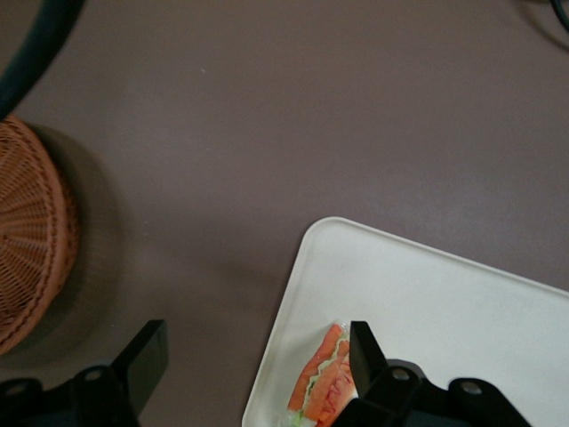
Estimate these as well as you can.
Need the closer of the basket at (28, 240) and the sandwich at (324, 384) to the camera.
The sandwich is the nearer one.

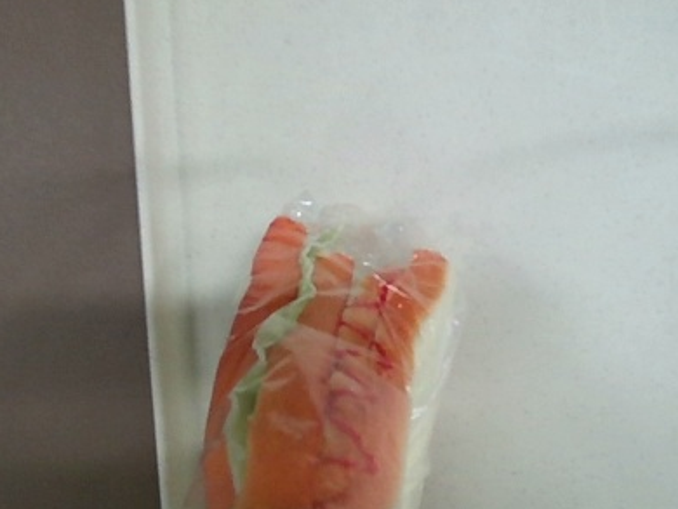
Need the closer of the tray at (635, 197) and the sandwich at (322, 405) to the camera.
The sandwich is the nearer one.

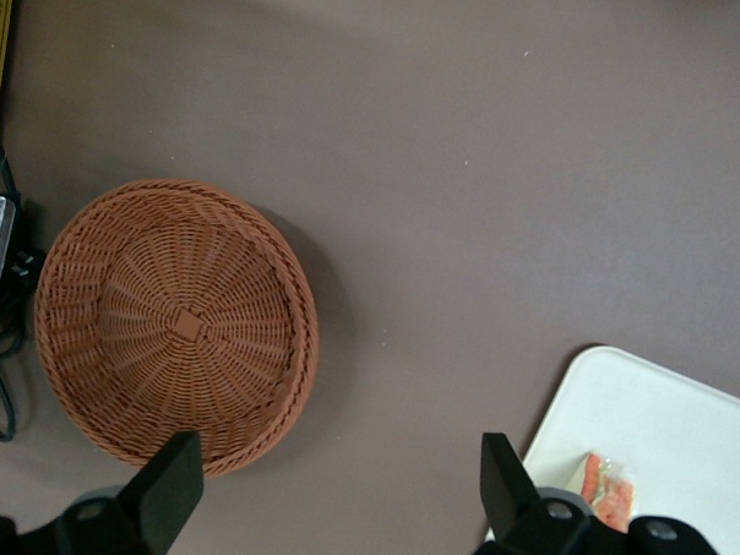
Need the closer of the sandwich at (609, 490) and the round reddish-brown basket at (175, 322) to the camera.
The sandwich is the nearer one.

